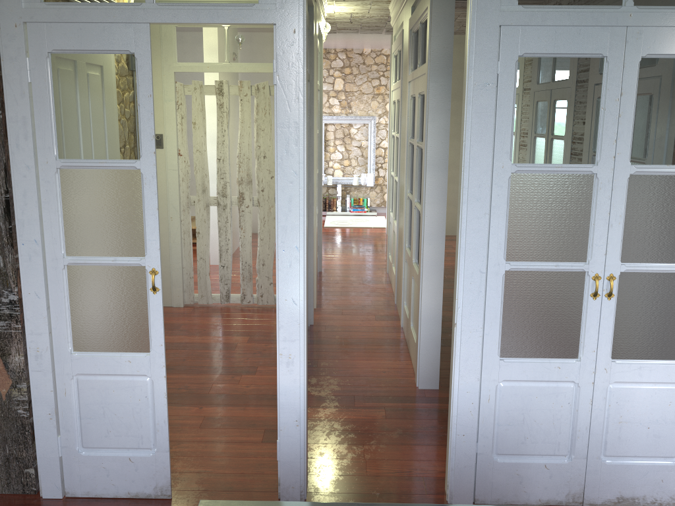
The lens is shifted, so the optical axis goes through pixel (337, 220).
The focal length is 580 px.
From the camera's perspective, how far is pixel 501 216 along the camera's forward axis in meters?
2.52

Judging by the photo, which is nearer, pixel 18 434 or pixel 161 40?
pixel 18 434

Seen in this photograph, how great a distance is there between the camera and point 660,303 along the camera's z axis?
8.52 ft

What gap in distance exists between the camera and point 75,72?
8.06 feet

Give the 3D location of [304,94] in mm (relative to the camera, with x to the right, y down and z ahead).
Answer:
(-140, -530, 2458)

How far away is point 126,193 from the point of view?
2.54m

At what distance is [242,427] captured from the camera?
343 centimetres

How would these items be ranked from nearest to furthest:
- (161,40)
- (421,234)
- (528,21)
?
1. (528,21)
2. (421,234)
3. (161,40)

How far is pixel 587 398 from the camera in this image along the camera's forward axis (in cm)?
266

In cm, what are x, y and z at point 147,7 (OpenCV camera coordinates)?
(-78, -87, 239)

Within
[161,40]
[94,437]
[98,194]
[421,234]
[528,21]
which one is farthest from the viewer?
[161,40]

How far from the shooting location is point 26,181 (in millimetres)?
2515

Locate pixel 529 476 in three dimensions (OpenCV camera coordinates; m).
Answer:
(0.90, 1.20, 2.74)

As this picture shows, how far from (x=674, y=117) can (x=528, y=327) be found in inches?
42.7

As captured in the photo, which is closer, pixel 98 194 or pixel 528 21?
pixel 528 21

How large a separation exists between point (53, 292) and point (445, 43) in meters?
2.55

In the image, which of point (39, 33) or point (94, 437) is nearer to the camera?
point (39, 33)

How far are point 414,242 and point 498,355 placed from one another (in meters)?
1.76

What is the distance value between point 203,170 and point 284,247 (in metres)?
3.06

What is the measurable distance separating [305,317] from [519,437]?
115cm

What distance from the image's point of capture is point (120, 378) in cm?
270

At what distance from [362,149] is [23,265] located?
8606 mm

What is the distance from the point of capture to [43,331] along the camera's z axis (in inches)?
104
